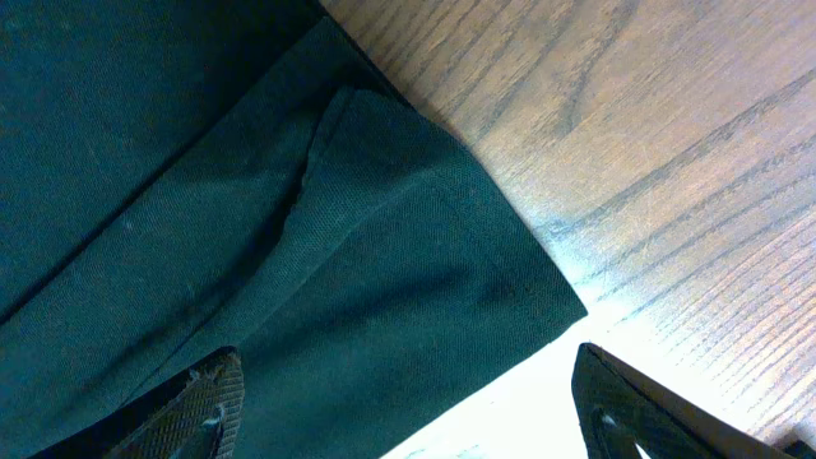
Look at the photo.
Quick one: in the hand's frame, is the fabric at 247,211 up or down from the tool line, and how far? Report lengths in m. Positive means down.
-0.012
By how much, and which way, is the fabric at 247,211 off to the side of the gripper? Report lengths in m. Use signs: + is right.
-0.059
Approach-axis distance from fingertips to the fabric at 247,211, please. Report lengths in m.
0.072
